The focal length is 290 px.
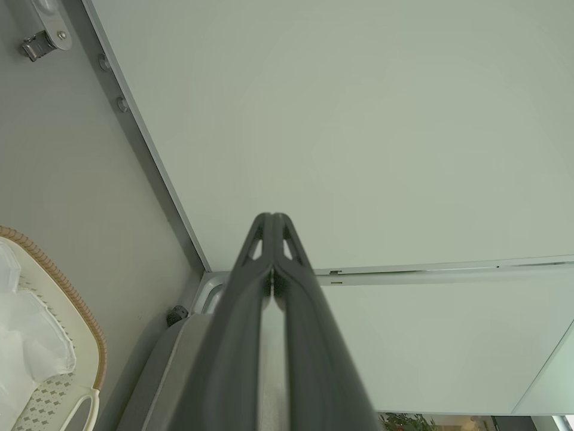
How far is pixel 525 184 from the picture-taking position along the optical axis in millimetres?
673

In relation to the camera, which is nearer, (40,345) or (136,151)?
(40,345)

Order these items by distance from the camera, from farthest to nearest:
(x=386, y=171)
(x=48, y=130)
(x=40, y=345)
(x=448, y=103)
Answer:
(x=386, y=171) > (x=448, y=103) > (x=48, y=130) > (x=40, y=345)

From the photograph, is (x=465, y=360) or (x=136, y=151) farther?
(x=465, y=360)

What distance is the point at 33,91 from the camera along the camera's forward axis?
466 millimetres

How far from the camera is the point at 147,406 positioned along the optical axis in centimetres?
57.2

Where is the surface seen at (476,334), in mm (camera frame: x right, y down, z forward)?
(635, 401, 1022)

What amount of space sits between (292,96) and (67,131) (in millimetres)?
460

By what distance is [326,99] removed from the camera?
597 millimetres

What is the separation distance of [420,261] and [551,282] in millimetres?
368

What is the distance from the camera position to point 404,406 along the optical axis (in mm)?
1377

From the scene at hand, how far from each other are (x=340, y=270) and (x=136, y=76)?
0.749m

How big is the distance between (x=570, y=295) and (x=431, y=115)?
2.399ft

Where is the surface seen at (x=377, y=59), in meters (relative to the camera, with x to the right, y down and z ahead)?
(0.169, -0.291, 0.543)

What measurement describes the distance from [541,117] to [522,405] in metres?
1.359

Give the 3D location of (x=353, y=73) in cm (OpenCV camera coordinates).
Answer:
(12.9, -27.5, 56.2)

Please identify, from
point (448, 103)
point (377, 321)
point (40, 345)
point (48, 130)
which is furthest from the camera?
point (377, 321)

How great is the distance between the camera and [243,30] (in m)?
0.529

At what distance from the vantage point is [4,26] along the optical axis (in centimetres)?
41.4

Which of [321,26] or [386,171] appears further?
[386,171]

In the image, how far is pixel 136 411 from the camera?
57.6 cm

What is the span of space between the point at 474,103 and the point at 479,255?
0.439m

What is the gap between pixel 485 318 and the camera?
96.7cm
